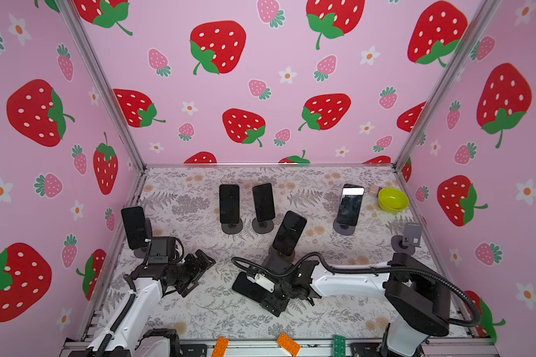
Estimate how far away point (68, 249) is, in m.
0.795
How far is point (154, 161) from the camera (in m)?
1.245
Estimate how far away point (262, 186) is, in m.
0.924
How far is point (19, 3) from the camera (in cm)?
67.9
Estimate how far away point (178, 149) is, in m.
1.200
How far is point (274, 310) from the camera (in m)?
0.767
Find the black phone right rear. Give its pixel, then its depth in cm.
(351, 197), 95.8 cm
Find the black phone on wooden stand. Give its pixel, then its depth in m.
(286, 237), 1.022 m
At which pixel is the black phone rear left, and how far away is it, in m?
(230, 197), 0.955 m
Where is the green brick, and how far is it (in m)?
(339, 342), 0.768 m
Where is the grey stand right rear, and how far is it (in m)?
(344, 230), 1.022 m
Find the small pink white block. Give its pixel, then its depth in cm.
(373, 189), 112.0 cm
